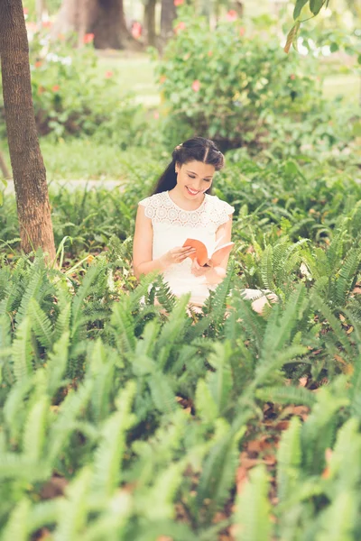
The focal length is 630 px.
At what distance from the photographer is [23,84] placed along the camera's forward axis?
3273 millimetres

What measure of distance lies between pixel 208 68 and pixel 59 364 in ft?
18.5

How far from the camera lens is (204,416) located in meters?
1.83

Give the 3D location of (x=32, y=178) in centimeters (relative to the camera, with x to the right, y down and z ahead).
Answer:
(-80, -49, 340)

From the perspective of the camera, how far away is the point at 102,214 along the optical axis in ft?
15.2

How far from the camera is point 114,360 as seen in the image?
2055mm

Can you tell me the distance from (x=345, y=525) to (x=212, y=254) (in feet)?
6.39

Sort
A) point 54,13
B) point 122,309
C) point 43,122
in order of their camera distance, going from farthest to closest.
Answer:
point 54,13 > point 43,122 > point 122,309

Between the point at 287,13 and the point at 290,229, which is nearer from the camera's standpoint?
the point at 290,229

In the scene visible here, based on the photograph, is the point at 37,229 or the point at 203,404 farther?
the point at 37,229

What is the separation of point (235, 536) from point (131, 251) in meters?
2.59

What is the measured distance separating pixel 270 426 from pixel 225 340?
0.35m

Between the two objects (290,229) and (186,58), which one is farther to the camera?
(186,58)

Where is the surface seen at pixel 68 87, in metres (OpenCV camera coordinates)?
(-1.58, -2.59, 8.91)

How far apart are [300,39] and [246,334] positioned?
664 cm

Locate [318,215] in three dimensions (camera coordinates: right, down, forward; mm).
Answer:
(1015, -409, 4664)

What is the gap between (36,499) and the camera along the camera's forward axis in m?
1.66

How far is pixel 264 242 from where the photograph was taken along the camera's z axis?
390cm

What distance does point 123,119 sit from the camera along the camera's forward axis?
8906mm

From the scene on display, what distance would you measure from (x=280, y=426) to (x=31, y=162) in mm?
2006

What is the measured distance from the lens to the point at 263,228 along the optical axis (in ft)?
14.8

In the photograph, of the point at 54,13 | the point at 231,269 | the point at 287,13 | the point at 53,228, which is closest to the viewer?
the point at 231,269

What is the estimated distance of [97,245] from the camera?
4.36 m
